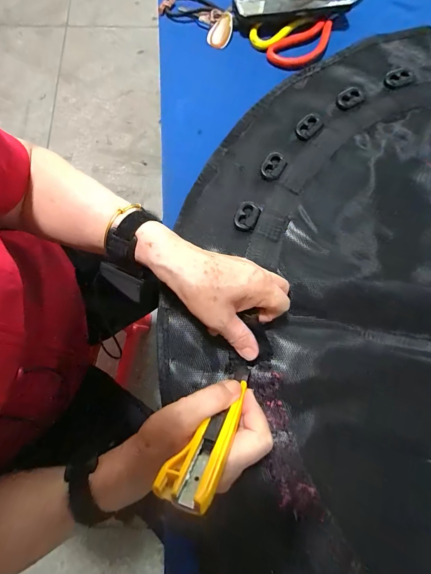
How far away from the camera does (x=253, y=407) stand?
27.5 centimetres

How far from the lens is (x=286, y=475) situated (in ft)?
1.013

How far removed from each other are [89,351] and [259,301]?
37.4 cm

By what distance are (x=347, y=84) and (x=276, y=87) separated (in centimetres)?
10.0

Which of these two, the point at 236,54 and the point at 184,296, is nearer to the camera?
the point at 184,296

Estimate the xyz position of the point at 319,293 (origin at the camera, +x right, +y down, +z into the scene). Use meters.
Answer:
(0.117, 0.008, 0.367)

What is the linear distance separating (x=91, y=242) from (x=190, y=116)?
0.786 feet

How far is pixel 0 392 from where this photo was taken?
0.233 meters

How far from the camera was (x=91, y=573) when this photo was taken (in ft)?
2.704

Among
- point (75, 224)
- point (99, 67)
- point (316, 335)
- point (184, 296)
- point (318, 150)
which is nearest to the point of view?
point (184, 296)

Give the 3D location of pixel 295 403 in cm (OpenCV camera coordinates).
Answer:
(8.0, 12.2, 32.4)

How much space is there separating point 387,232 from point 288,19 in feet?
1.131

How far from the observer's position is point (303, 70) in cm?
45.0

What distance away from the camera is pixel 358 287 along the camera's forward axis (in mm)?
367

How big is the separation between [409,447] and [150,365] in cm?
79.0

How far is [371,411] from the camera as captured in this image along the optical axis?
0.333 meters

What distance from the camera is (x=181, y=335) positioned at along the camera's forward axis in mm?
335

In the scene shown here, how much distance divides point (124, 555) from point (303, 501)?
2.953 ft

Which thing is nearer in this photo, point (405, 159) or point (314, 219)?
point (314, 219)

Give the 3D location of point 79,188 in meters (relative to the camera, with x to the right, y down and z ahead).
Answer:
(-0.149, -0.107, 0.306)

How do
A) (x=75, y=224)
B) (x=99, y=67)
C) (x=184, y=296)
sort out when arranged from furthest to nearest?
1. (x=99, y=67)
2. (x=75, y=224)
3. (x=184, y=296)

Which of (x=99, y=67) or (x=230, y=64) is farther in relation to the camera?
(x=99, y=67)

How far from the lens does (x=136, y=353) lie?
996 mm
